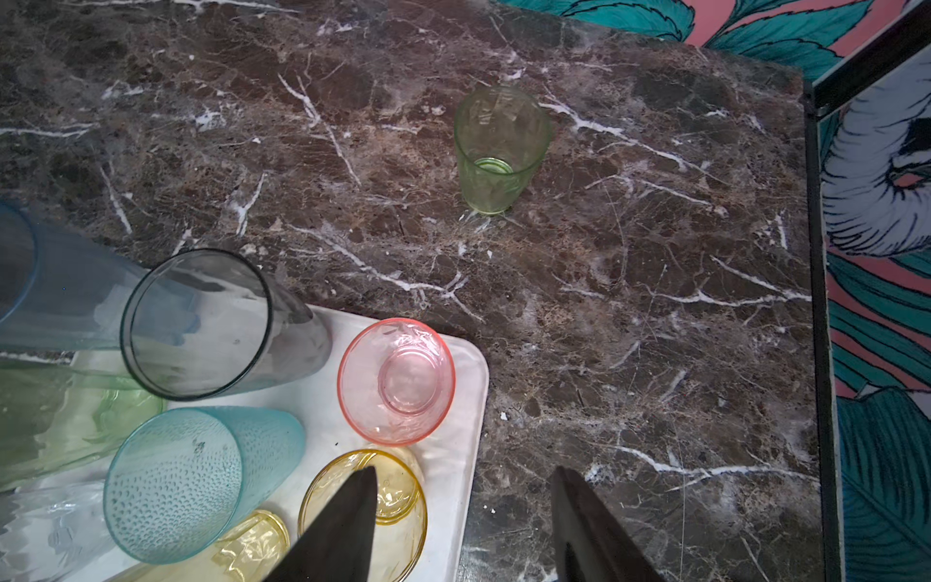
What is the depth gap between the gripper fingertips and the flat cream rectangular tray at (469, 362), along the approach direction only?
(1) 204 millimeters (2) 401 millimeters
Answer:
1
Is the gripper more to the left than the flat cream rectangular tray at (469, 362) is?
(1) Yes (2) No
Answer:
1
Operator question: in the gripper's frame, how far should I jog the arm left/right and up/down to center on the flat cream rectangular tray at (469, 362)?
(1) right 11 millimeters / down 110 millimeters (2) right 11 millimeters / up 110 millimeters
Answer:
1
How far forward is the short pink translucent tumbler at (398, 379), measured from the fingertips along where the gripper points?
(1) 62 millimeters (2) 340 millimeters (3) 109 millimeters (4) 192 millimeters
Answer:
4
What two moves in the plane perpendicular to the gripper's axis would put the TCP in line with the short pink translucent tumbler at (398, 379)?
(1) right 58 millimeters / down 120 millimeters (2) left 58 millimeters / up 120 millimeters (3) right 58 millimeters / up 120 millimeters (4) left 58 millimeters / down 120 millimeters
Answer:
4
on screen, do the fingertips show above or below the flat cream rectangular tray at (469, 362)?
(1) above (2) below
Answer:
2
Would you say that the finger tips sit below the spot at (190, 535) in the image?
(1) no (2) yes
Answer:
1
